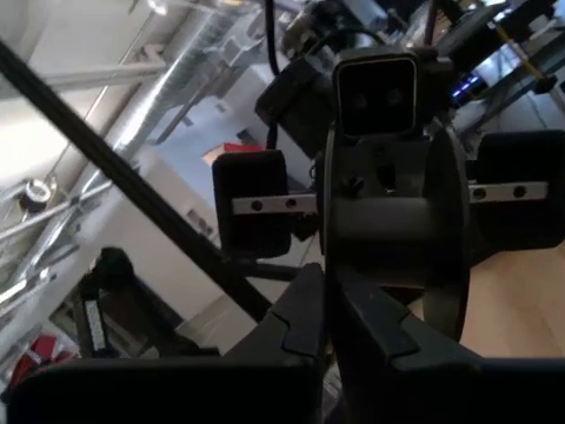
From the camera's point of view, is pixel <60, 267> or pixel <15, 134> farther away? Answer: pixel <60, 267>
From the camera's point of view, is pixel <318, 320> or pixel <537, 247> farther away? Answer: pixel <537, 247>
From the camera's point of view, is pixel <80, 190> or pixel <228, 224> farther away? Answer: pixel <80, 190>
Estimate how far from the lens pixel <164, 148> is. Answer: around 3.76m
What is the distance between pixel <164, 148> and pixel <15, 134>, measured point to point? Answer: around 1.31m
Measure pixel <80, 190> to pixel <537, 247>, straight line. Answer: around 3.78m
